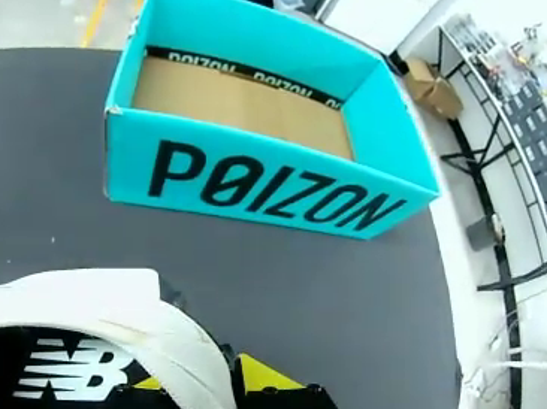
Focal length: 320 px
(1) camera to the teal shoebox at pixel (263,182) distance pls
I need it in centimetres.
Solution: 34.0
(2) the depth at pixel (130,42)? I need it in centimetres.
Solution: 26.9
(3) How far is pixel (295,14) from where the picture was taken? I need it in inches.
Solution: 100.0
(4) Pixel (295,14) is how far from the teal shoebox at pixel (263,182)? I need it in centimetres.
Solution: 281.3
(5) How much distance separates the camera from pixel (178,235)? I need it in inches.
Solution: 14.5
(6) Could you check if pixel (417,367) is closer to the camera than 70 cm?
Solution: yes
